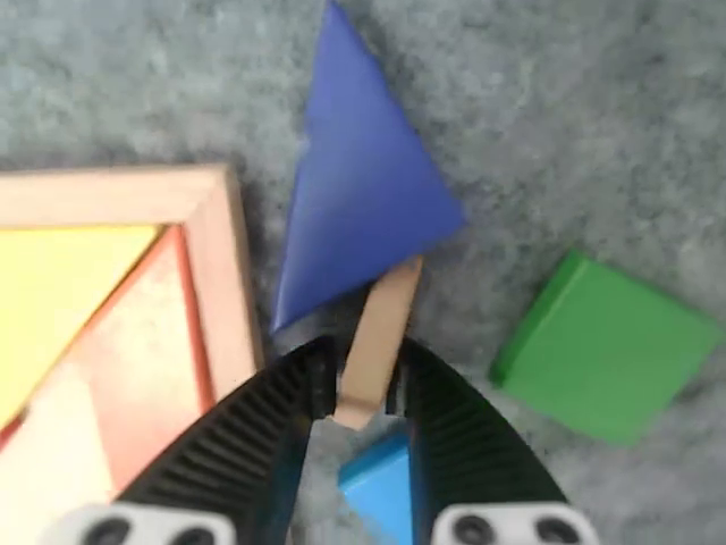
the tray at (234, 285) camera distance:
4 in
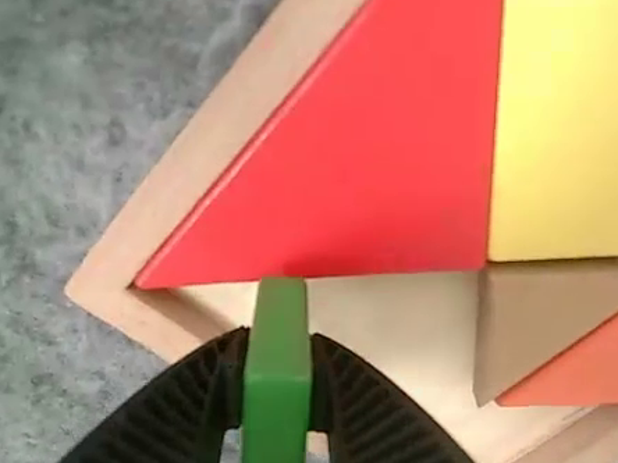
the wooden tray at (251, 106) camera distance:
5 in
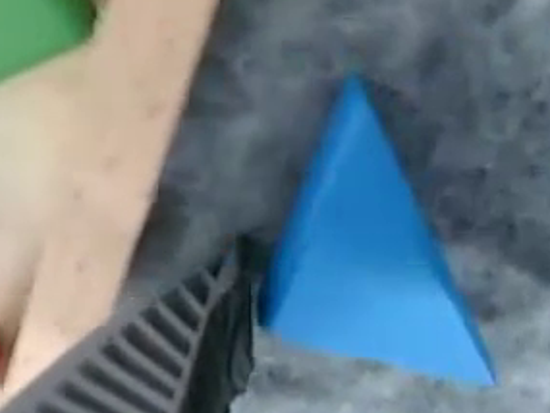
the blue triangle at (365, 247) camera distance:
4 in
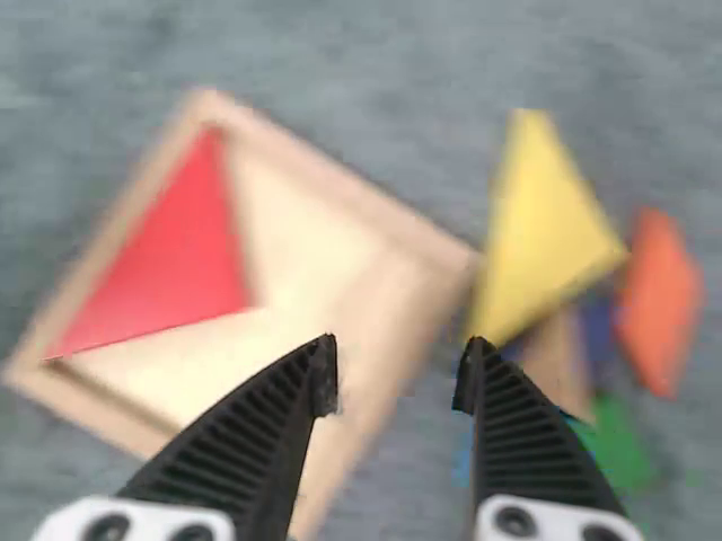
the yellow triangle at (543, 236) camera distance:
8 in
